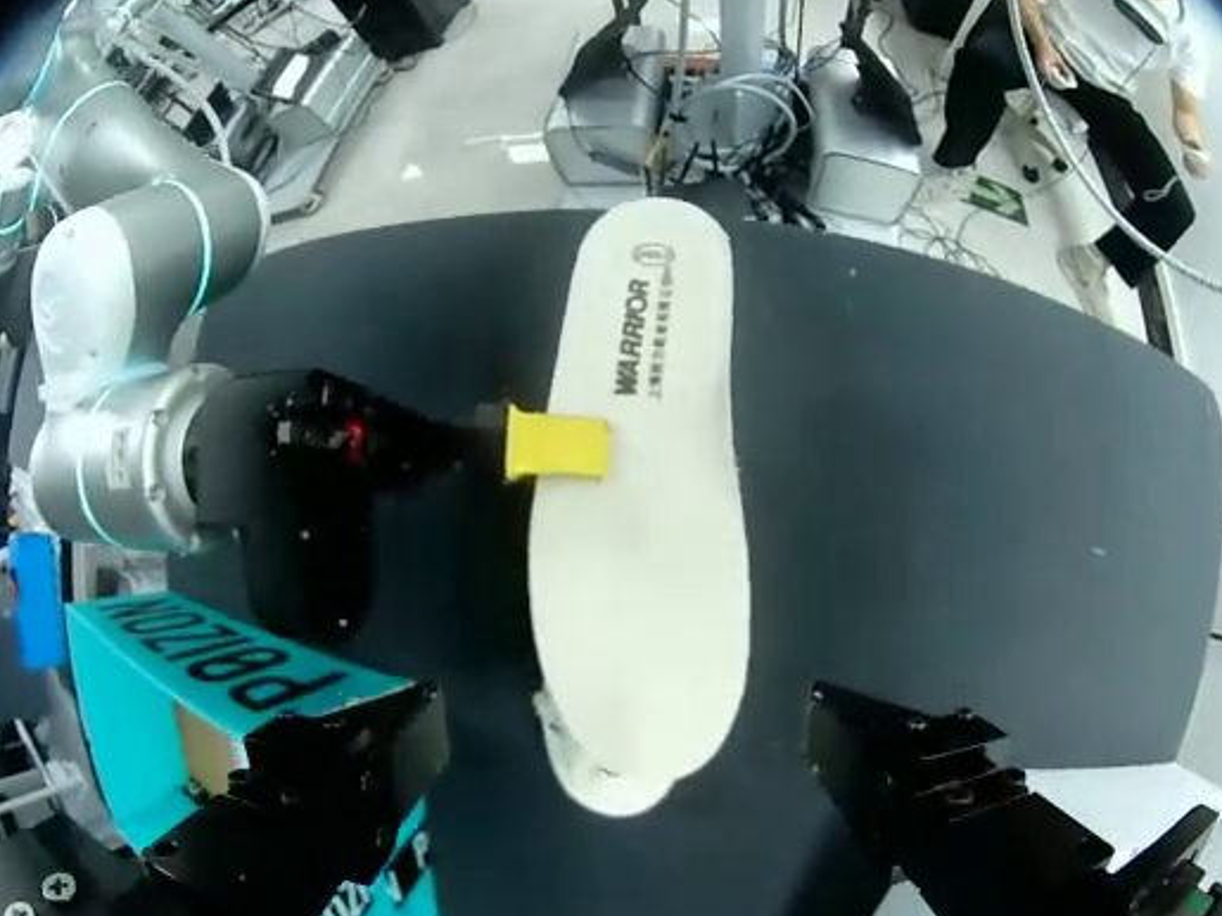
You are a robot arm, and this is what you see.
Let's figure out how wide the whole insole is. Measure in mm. About 79 millimeters.
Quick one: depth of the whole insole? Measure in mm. About 185 millimeters.
